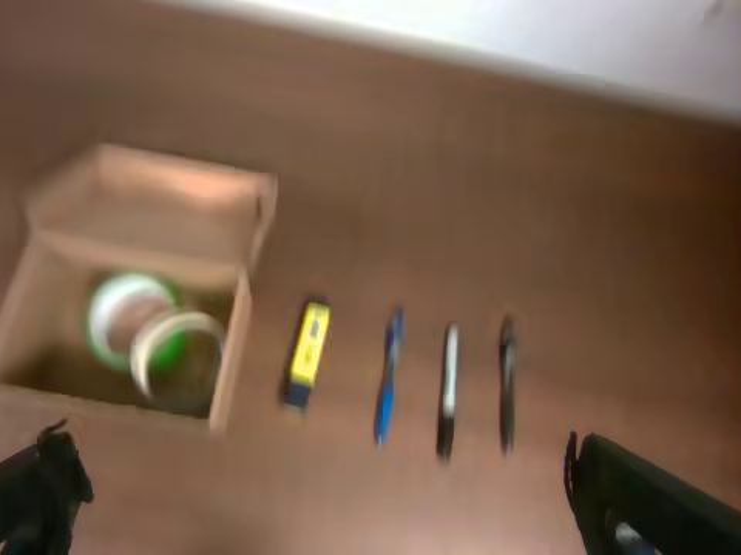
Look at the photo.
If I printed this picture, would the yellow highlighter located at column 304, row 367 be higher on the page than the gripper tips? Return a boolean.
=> true
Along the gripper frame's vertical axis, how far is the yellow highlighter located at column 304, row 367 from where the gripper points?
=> down by 226 millimetres
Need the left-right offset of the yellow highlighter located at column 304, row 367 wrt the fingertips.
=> left by 27 millimetres
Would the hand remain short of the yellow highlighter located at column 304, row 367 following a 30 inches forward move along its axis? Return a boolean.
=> false
